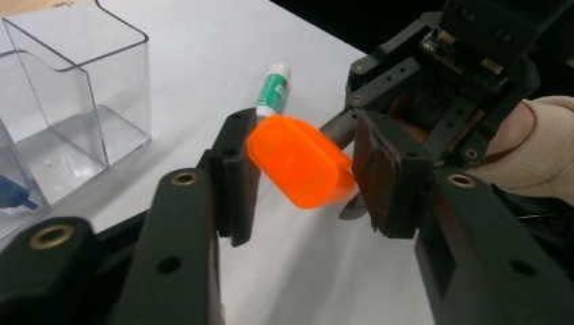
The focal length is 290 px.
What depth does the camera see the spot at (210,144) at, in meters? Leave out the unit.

0.247

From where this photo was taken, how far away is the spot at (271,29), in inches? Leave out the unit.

16.7

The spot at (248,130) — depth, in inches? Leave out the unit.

3.9

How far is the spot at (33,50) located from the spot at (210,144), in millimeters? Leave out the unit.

124

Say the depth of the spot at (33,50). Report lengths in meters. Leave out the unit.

0.154

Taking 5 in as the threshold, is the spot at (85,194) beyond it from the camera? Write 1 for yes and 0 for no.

1

